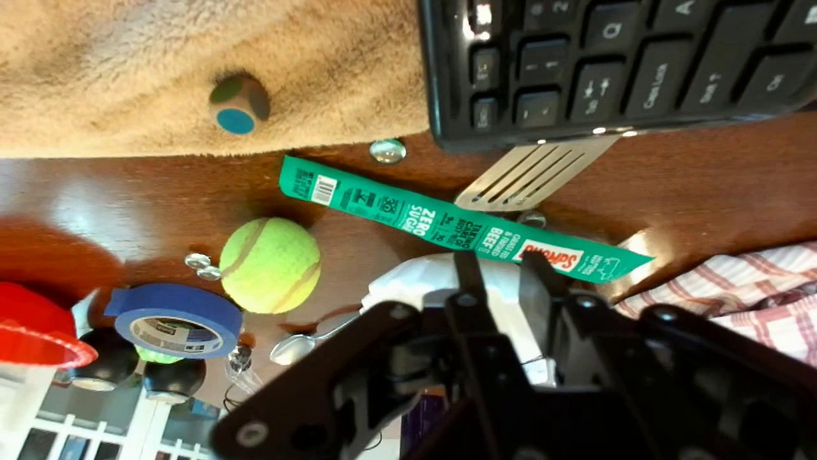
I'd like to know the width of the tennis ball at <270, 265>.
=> Approximately 6.3 centimeters.
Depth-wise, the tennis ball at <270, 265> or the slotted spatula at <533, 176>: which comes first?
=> The nearer one is the slotted spatula.
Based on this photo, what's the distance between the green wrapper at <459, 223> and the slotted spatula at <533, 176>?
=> About 6.2 centimeters apart.
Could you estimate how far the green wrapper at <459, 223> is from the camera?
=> It's 28.8 centimeters away.
